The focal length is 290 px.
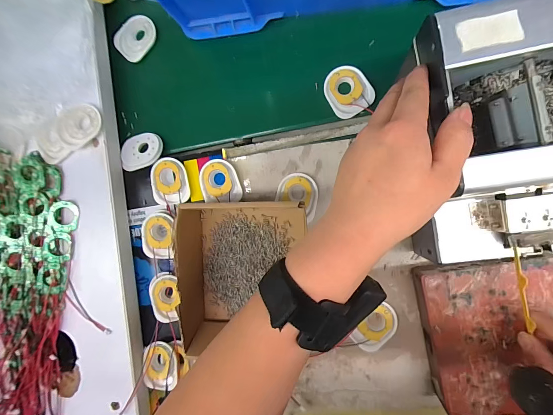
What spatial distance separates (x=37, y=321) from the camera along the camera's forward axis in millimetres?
359

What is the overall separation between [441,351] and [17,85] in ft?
1.792

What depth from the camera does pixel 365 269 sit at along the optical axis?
179mm

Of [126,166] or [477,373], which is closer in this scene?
[477,373]

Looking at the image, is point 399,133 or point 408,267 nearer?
point 399,133

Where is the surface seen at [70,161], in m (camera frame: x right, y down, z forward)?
(-0.247, -0.055, 0.351)

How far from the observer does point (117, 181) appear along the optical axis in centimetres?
36.6

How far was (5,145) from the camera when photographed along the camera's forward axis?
35.9 cm

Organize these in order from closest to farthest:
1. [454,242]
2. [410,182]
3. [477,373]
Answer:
[410,182] < [454,242] < [477,373]

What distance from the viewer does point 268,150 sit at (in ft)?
1.139

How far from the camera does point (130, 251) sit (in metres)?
0.374

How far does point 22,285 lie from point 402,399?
474 mm

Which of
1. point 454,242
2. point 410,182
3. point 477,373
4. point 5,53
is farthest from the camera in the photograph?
point 5,53

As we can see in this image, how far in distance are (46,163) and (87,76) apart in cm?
11.6

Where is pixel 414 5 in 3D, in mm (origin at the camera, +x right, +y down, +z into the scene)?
(156, -230, 332)

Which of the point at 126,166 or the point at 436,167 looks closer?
the point at 436,167

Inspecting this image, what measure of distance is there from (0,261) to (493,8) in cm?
54.2

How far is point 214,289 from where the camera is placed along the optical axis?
0.358 meters

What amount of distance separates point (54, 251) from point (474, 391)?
487 millimetres

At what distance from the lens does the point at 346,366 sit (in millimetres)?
345

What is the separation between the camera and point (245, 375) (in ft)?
0.579

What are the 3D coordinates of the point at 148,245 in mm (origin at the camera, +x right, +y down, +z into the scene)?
(-159, 48, 363)

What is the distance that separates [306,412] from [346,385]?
5.8 cm
